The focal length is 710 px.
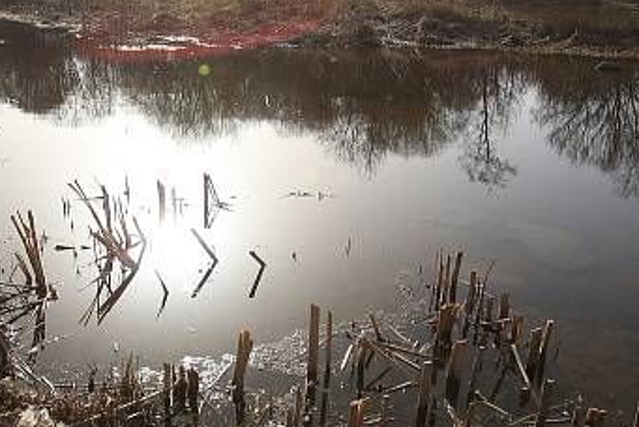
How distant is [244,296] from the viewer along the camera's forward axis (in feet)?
26.6

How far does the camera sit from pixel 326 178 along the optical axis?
490 inches

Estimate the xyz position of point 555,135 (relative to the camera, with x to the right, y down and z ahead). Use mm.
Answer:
(5158, -1729, 16757)

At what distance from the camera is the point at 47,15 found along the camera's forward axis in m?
35.4

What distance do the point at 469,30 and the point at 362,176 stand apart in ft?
60.2

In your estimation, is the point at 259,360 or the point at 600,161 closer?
the point at 259,360

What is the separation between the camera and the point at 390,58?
2522 centimetres

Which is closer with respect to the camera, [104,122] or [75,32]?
[104,122]

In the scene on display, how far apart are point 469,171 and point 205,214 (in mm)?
5607

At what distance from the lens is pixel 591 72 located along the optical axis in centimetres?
2338

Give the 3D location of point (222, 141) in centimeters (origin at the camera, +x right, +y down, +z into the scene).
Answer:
(-207, -150, 1472)

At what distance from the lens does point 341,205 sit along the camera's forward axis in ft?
36.6

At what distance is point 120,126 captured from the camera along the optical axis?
15.6 metres

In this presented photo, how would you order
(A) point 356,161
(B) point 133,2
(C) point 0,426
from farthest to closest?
(B) point 133,2
(A) point 356,161
(C) point 0,426

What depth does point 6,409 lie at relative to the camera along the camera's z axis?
5.20 metres

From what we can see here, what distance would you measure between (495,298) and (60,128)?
35.2 ft

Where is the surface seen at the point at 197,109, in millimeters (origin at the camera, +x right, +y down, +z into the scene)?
(-3044, -2561, 17366)

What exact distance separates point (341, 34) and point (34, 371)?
2364 centimetres

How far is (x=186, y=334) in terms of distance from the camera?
7.28m

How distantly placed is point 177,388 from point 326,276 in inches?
127

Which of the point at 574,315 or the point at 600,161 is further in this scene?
the point at 600,161

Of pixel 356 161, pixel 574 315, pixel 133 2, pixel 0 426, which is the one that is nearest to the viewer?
pixel 0 426

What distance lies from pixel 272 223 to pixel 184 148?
4.53 meters
